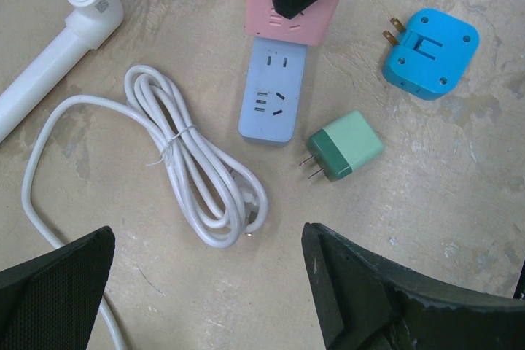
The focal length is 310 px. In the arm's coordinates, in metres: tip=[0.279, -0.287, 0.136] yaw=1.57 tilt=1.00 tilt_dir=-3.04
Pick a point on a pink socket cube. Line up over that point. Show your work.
Pink socket cube: at (302, 30)
Where the gripper would land: (233, 227)
Offset right in the image ≈ 0.051 m
Offset up in the image ≈ 0.137 m
Image right, in the arm's axes = (cos(yaw), sin(yaw)) = (cos(1.57), sin(1.57)) = (0.001, 1.000)
Image up, in the arm's axes = (-sin(yaw), cos(yaw)) = (-1.000, 0.001)
Move = offset right · image right + offset up · image up = 0.051 · (0.001, 1.000) + 0.137 · (-1.000, 0.001) = (-0.137, 0.051) m
Target = tip + move = (0.279, -0.287) + (-0.137, 0.051) = (0.142, -0.236) m
Distance to move = √((-0.137)² + 0.051²) = 0.146 m
Lined up to begin with (within 0.02 m)? 0.146 ≥ 0.02, so no
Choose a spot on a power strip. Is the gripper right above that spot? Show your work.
Power strip: at (275, 76)
Where the gripper would land: (233, 227)
Offset right in the image ≈ 0.032 m
Offset up in the image ≈ 0.119 m
Image right, in the arm's axes = (cos(yaw), sin(yaw)) = (cos(1.57), sin(1.57)) = (0.001, 1.000)
Image up, in the arm's axes = (-sin(yaw), cos(yaw)) = (-1.000, 0.001)
Move = offset right · image right + offset up · image up = 0.032 · (0.001, 1.000) + 0.119 · (-1.000, 0.001) = (-0.119, 0.032) m
Target = tip + move = (0.279, -0.287) + (-0.119, 0.032) = (0.160, -0.255) m
Distance to move = √((-0.119)² + 0.032²) = 0.123 m
Lined up (within 0.02 m)? 0.123 ≥ 0.02, so no
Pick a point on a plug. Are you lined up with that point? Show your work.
Plug: at (436, 43)
Where the gripper would land: (233, 227)
Offset right in the image ≈ 0.163 m
Offset up in the image ≈ 0.149 m
Image right, in the arm's axes = (cos(yaw), sin(yaw)) = (cos(1.57), sin(1.57)) = (0.001, 1.000)
Image up, in the arm's axes = (-sin(yaw), cos(yaw)) = (-1.000, 0.001)
Move = offset right · image right + offset up · image up = 0.163 · (0.001, 1.000) + 0.149 · (-1.000, 0.001) = (-0.149, 0.163) m
Target = tip + move = (0.279, -0.287) + (-0.149, 0.163) = (0.130, -0.124) m
Distance to move = √((-0.149)² + 0.163²) = 0.221 m
Lined up (within 0.02 m)? 0.221 ≥ 0.02, so no
